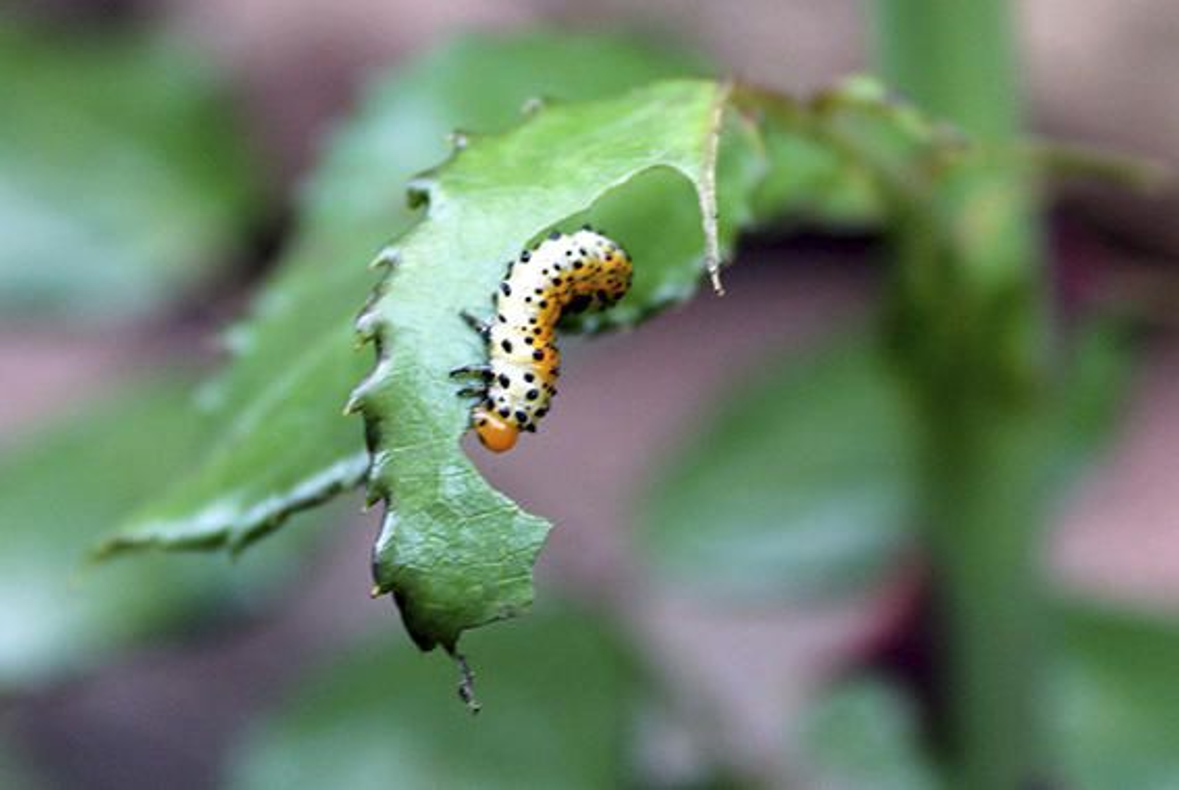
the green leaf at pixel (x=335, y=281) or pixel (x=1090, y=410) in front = the green leaf at pixel (x=335, y=281)
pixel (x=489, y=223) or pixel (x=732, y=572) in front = pixel (x=489, y=223)
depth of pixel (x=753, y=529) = 0.27 m
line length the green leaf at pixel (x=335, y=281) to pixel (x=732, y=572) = 0.10 m
